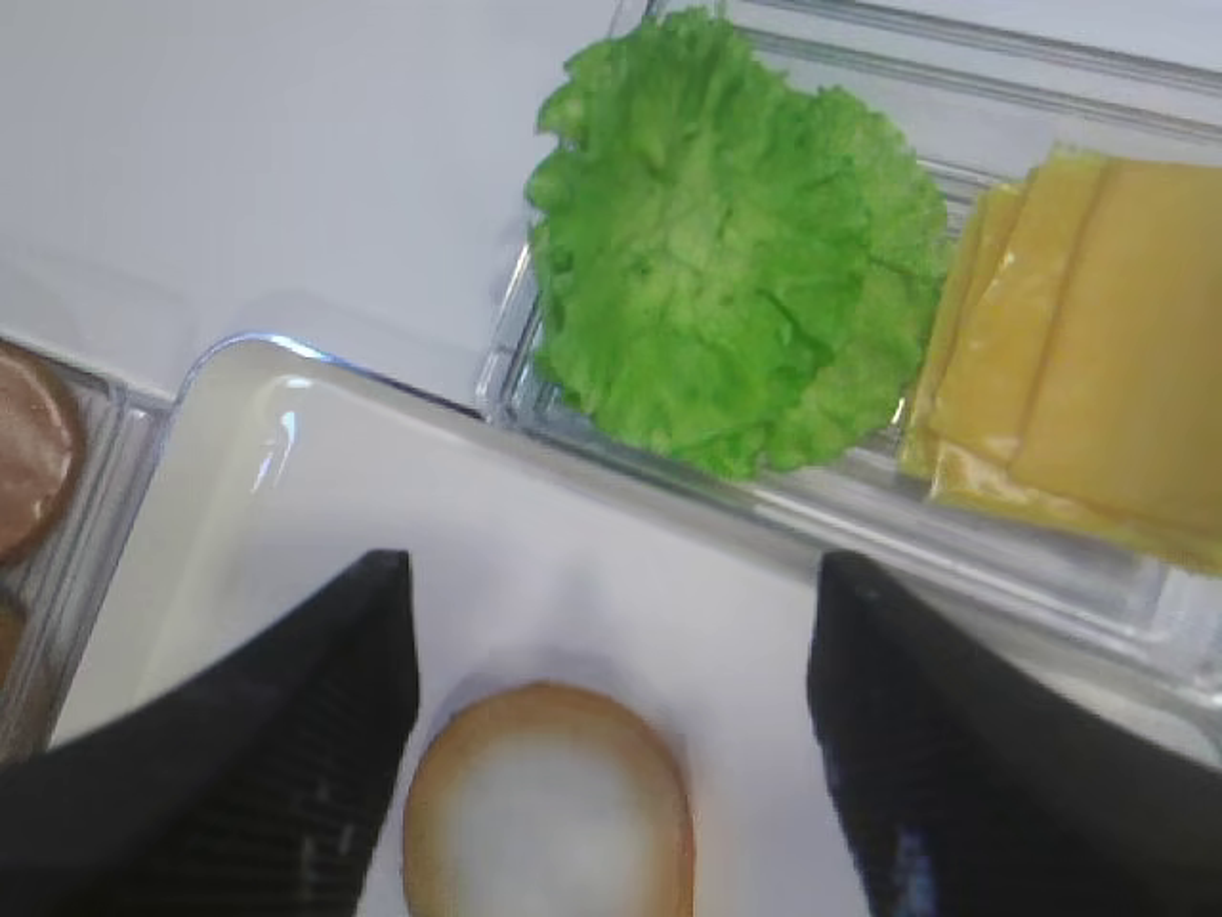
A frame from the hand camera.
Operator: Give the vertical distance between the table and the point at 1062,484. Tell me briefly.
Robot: Its height is 1.6 inches.
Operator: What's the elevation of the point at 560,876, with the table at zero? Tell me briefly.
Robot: Its height is 0.8 inches.
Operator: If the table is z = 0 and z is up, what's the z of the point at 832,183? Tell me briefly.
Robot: Its height is 1.5 inches.
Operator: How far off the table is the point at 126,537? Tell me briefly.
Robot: Its height is 0.9 inches.
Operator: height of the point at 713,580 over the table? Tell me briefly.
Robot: It's 0.0 inches up.
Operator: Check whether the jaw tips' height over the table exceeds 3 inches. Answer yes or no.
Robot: Yes.
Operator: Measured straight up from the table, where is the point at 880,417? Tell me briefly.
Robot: It's 1.2 inches up.
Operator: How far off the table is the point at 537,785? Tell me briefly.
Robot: It's 0.8 inches up.
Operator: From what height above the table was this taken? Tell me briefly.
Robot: It's 11.9 inches up.
